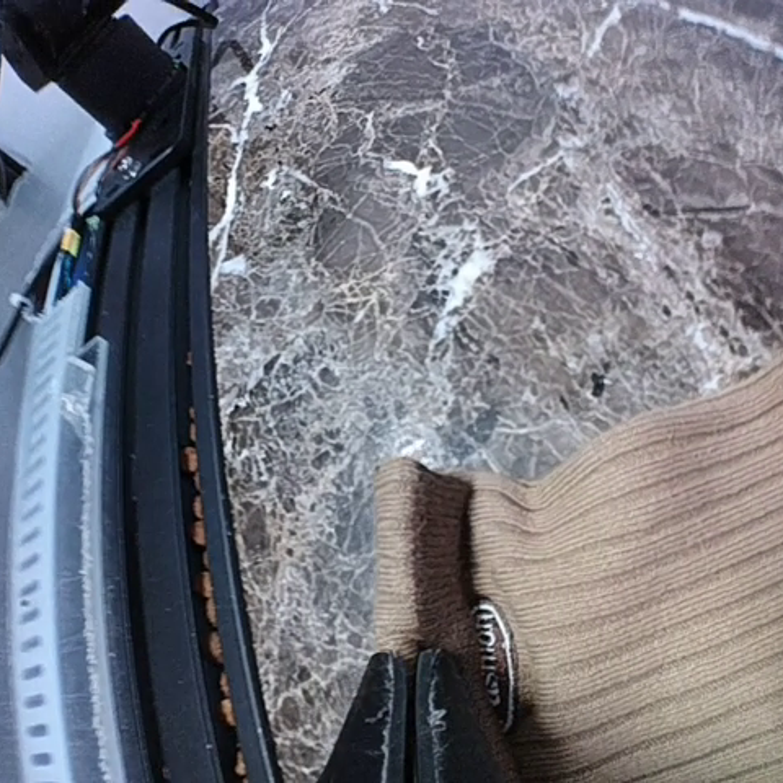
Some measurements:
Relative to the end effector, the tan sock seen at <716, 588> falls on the right.
